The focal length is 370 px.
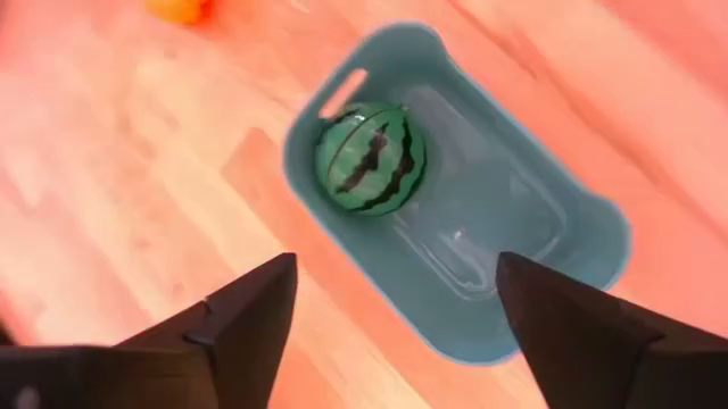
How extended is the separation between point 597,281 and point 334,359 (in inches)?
6.72

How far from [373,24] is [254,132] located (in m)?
0.107

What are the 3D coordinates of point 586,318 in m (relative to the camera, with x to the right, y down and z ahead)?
(0.042, 0.021, 0.070)

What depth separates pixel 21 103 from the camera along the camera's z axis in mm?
324

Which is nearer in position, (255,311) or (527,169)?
(255,311)

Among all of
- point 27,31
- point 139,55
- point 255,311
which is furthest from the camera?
point 27,31

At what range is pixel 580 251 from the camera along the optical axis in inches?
7.19

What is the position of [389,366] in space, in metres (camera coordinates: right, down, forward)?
(0.015, 0.103, 0.239)

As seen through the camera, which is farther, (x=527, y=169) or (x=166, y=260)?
(x=166, y=260)

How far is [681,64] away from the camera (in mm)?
177

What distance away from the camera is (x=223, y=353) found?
0.063 metres

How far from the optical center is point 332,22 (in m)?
0.231

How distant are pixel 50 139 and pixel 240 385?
0.365m

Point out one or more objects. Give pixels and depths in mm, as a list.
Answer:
- tupperware [569,245]: 194 mm

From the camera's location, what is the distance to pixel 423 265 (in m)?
0.221

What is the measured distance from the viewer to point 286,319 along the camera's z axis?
96 millimetres

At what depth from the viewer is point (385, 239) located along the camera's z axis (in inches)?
8.40

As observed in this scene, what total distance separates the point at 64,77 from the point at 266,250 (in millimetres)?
235
